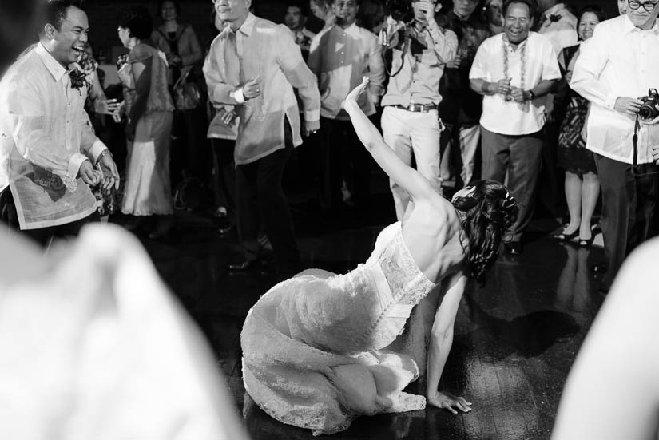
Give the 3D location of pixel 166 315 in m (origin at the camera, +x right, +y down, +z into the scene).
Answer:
(-0.12, 0.07, 0.65)

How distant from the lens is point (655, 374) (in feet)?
1.90

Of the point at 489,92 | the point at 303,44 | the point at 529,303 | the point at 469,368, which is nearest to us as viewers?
the point at 469,368

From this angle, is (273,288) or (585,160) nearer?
(273,288)

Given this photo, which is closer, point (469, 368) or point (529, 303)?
point (469, 368)

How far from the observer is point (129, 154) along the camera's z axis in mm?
6344

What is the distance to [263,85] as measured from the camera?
514 cm

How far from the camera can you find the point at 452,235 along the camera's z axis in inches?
133

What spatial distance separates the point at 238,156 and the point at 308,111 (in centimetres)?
52

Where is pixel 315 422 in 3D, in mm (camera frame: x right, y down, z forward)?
(-52, 773, 3287)

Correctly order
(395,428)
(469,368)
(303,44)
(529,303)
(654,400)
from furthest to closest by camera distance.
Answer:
(303,44) → (529,303) → (469,368) → (395,428) → (654,400)

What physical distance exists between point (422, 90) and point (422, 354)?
7.60ft

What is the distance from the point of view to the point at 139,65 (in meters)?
5.86

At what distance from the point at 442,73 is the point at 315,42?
1.36m

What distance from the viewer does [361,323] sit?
3.40 metres

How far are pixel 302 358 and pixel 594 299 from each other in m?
2.29

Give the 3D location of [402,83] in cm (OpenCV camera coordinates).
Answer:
(50, -93, 589)

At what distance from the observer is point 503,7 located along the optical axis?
229 inches

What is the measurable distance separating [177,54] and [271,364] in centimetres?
477

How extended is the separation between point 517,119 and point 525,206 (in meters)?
0.60

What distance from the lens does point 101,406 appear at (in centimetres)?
62

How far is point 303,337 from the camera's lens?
348 centimetres
